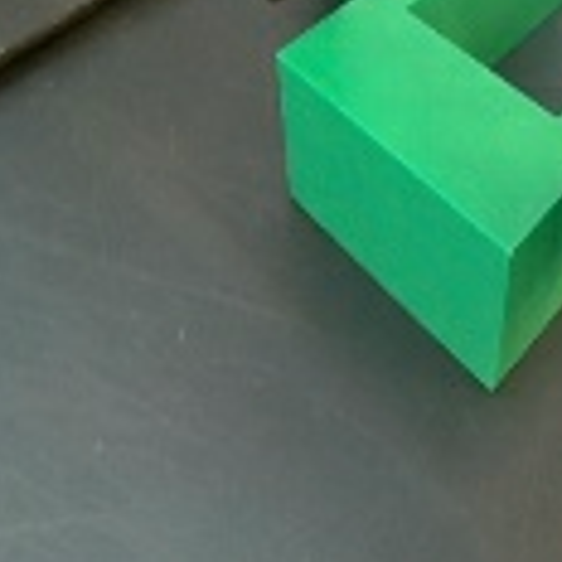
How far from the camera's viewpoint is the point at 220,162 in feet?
0.615

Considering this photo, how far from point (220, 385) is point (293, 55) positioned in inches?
2.06

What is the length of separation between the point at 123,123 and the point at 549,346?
0.113 m

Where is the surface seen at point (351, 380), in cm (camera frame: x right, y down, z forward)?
(1.4, 1.5, 15.1)

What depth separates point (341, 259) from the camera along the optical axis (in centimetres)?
16.7

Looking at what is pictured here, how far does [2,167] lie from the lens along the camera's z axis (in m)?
0.193

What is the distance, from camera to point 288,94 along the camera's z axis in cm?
16.0

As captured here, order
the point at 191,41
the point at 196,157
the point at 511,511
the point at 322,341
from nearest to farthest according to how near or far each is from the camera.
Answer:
the point at 511,511, the point at 322,341, the point at 196,157, the point at 191,41

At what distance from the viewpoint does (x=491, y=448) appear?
0.139 metres

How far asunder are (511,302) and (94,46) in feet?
0.441

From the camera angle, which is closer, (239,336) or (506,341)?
(506,341)

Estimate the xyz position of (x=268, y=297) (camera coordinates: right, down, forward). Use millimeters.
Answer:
(-2, 3, 164)

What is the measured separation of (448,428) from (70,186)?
0.329 feet

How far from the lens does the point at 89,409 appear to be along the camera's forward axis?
15.3cm

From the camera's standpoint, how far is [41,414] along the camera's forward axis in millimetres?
154

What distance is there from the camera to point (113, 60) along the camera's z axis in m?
0.212

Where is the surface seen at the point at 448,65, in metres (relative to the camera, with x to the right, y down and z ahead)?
(0.034, -0.033, 0.151)

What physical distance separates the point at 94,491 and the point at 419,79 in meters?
0.085

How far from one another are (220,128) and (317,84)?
4.8cm

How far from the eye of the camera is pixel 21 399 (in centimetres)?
15.6

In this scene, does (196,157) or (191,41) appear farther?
(191,41)

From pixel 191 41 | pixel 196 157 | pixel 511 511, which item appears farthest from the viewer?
pixel 191 41

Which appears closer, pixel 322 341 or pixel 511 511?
pixel 511 511
